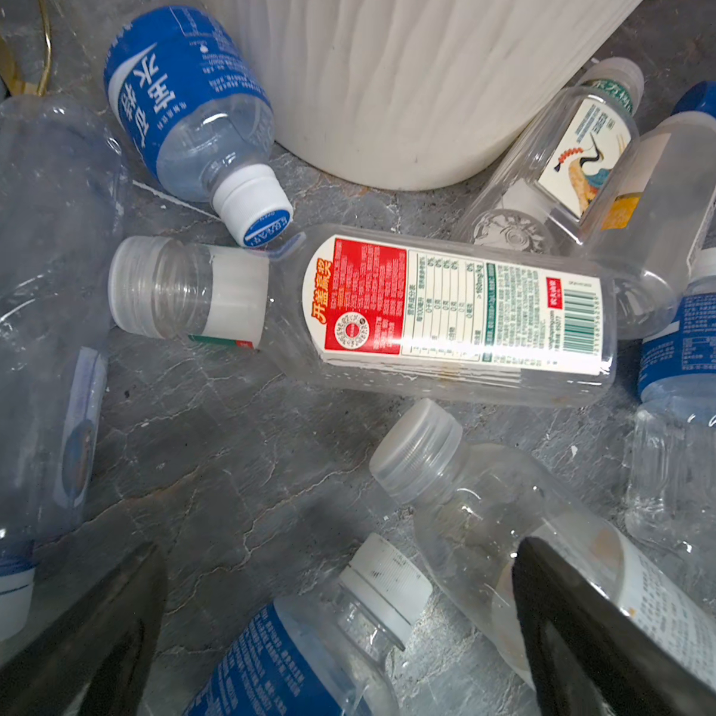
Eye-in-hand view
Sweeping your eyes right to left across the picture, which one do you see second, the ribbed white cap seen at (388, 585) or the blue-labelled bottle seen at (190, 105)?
the blue-labelled bottle

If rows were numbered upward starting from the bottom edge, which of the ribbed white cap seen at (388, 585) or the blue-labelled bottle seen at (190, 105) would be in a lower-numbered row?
the ribbed white cap

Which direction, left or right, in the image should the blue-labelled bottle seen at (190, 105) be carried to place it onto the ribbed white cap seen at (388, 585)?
right

